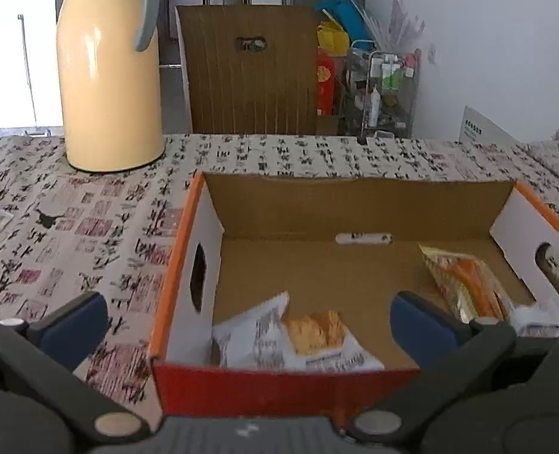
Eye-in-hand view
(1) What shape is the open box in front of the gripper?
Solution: Rectangular
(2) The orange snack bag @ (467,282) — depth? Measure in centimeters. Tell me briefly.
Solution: Somewhere near 34.0 centimetres.
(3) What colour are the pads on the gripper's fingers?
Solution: Dark blue
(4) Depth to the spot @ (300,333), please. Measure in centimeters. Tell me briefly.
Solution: Estimated at 30.3 centimetres.
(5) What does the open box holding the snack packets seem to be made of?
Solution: It seems to be made of cardboard.
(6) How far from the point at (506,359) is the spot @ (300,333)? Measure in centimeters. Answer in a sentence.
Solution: It's about 22.7 centimetres.
